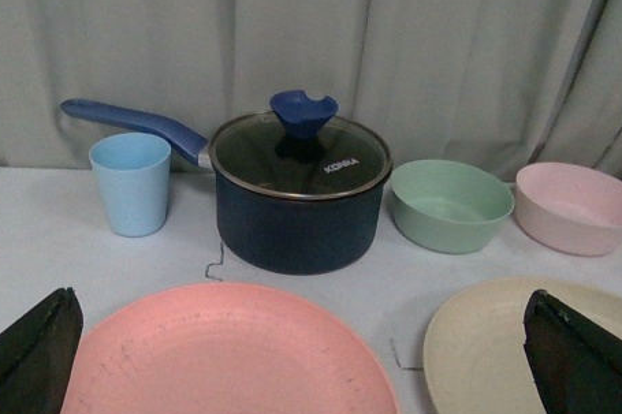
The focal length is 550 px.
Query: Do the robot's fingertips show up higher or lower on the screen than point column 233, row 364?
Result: The robot's fingertips are higher in the photo.
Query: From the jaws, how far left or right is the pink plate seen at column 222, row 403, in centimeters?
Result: From here, 2.2 cm to the left.
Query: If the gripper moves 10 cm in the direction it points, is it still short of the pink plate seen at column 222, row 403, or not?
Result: Yes.
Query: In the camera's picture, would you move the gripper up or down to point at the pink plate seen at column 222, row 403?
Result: Looks like down.
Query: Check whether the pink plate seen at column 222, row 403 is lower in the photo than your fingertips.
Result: Yes.
